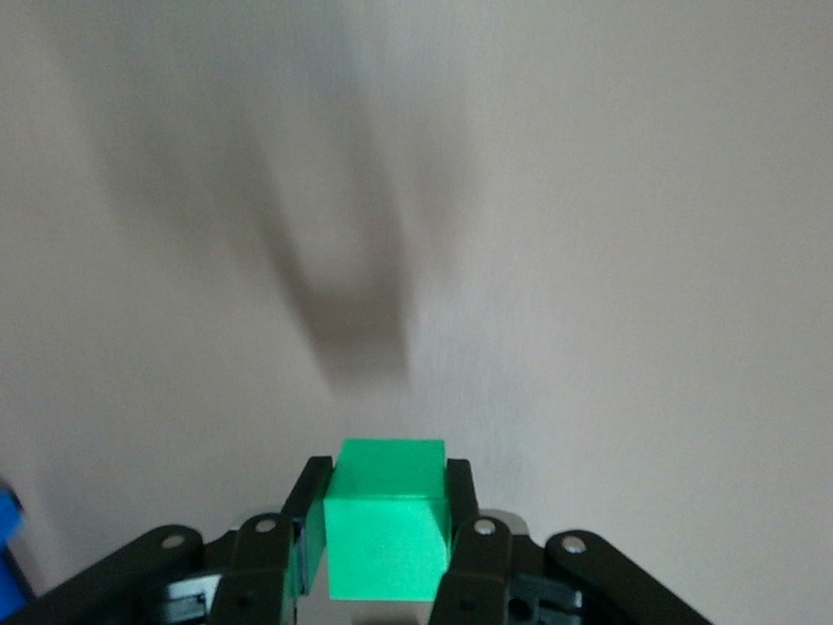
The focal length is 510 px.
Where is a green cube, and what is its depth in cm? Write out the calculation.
Pixel: (388, 535)
Endpoints: (387, 439), (387, 600)
Span in pixels = 600 - 439 = 161 px
True span ~ 4.6 cm
Distance = focal length * true span / span in pixels = 510 * 4.6 / 161 = 14.6 cm
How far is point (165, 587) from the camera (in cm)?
10.2
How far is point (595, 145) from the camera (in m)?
0.19
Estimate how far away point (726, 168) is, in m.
0.20
